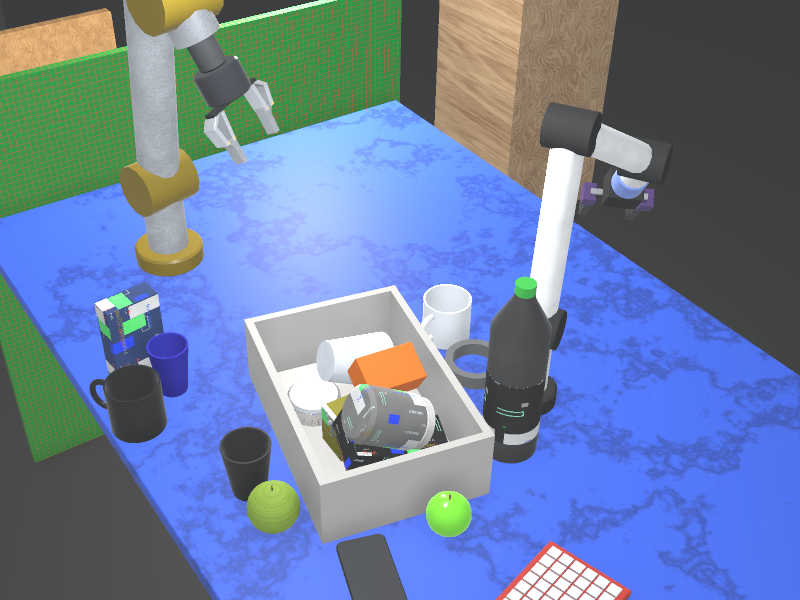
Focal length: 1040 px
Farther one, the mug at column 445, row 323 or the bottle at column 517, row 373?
the mug
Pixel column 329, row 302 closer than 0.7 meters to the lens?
no
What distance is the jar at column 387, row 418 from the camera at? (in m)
1.43 meters
